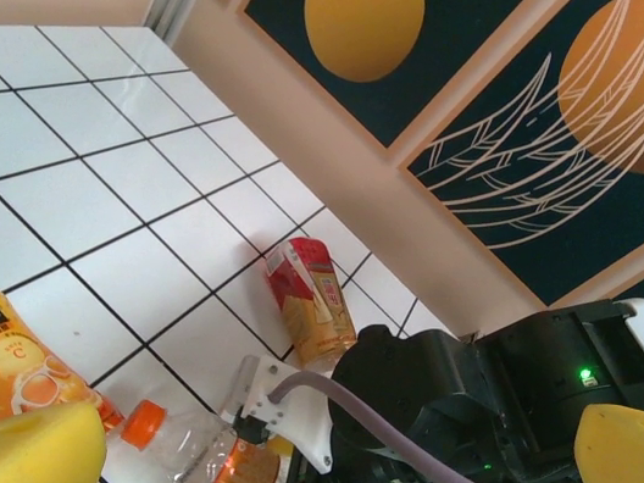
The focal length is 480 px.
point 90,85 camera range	59 cm
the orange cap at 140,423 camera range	33 cm
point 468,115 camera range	68 cm
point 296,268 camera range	51 cm
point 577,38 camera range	59 cm
